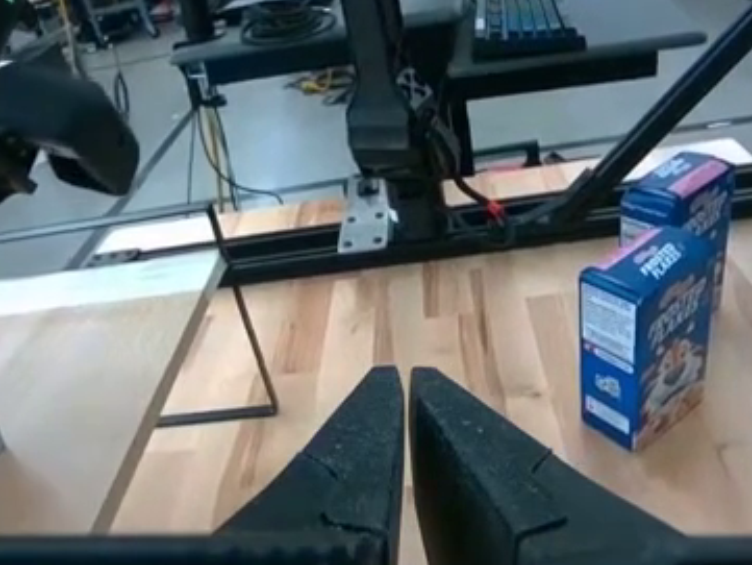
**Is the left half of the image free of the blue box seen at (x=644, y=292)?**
Yes

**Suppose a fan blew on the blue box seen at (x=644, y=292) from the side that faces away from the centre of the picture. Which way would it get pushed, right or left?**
Left

